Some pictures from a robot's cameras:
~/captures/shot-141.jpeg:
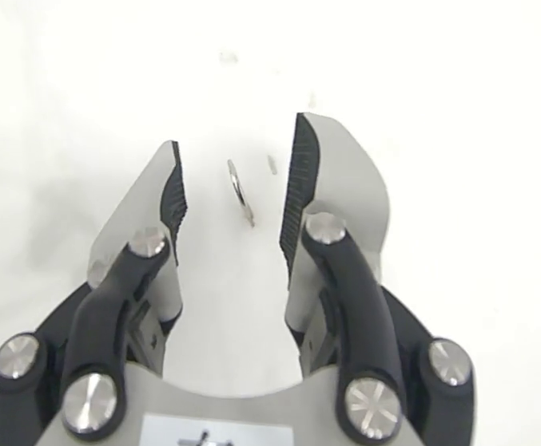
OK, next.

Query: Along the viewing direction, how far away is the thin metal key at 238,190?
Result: Looks like 16.3cm.
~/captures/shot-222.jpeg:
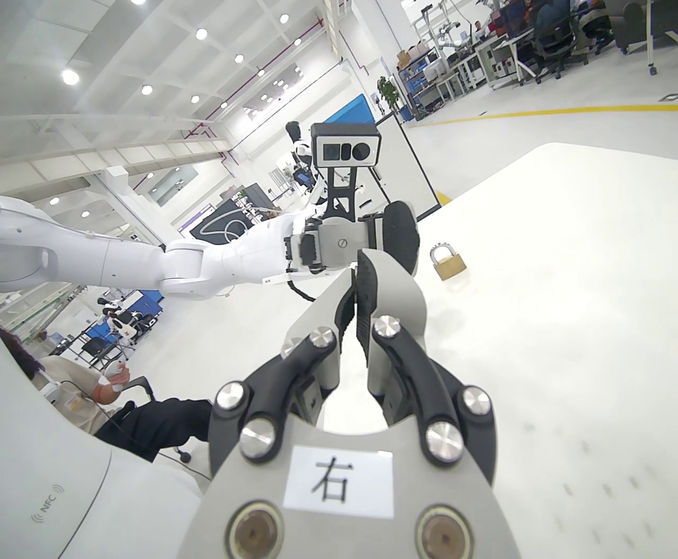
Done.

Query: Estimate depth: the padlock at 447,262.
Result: It's about 40.6cm away.
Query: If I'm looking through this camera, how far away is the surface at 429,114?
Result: It's roughly 594.2cm from the lens.
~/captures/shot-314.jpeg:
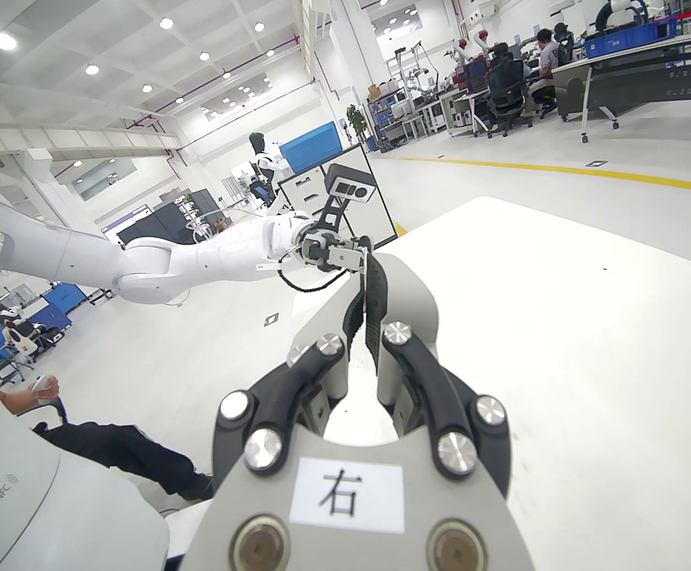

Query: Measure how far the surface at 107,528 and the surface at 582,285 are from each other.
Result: About 67.5cm.
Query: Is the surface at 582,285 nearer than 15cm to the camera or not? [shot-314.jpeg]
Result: no
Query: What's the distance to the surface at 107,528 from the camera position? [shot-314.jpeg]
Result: It's about 27.5cm away.
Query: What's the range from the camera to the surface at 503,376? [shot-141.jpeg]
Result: Roughly 19.2cm.
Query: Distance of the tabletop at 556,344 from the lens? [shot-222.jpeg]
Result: It's about 24.3cm away.
